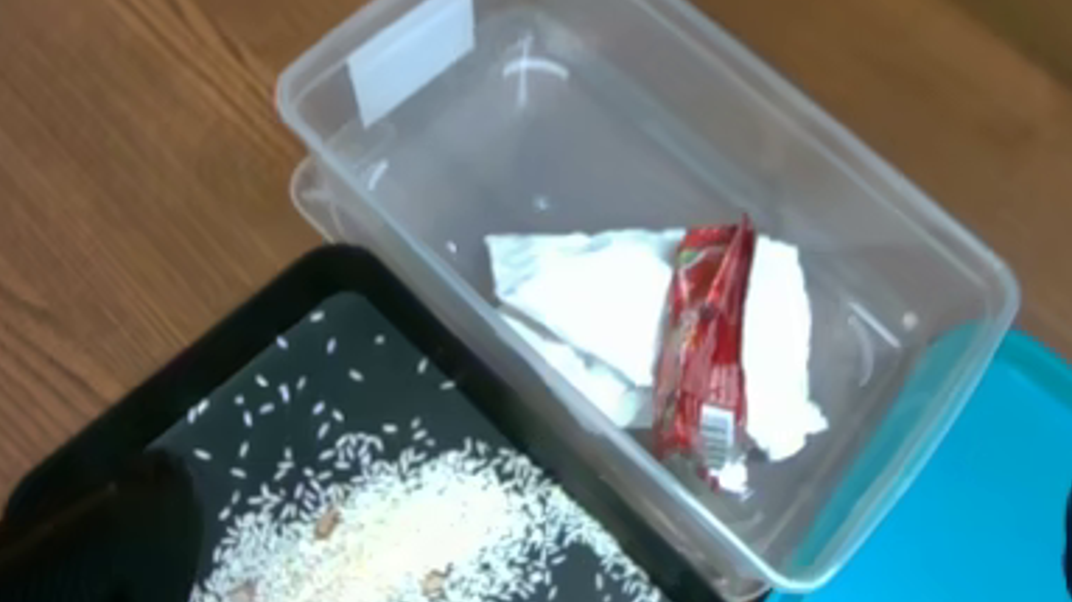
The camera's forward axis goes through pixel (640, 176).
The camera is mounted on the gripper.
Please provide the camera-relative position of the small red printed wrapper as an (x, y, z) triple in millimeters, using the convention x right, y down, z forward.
(29, 97, 425)
